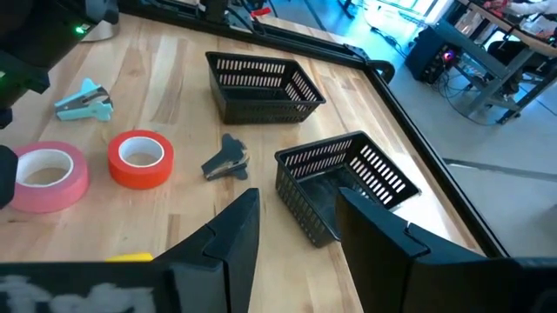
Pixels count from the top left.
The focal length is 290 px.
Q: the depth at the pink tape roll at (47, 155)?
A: About 25.4 cm.
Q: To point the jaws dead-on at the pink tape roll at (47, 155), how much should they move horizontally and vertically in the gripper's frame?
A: Left 21.8 cm / down 3.3 cm.
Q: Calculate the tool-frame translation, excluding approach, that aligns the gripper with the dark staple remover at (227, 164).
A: Left 6.4 cm / down 6.2 cm.
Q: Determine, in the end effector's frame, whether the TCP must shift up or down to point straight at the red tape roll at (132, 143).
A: Down.
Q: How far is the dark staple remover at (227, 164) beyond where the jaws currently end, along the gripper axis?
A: About 19.2 cm.
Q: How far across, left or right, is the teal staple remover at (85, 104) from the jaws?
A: Left 22.2 cm.
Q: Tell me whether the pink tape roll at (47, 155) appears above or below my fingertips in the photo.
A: Above.
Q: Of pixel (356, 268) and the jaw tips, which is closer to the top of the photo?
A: The jaw tips.
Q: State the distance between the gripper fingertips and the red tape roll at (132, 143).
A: About 24.8 cm.
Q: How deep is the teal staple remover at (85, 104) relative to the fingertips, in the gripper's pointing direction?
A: About 21.5 cm.
